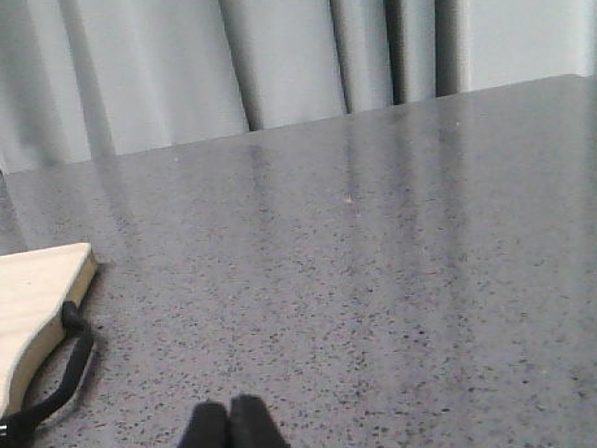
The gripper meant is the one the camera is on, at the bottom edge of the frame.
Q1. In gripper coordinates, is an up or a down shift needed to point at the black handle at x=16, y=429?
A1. Down.

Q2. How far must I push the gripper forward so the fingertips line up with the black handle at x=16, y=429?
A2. 12.2 cm.

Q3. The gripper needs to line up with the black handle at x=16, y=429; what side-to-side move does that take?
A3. Left: 8.7 cm.

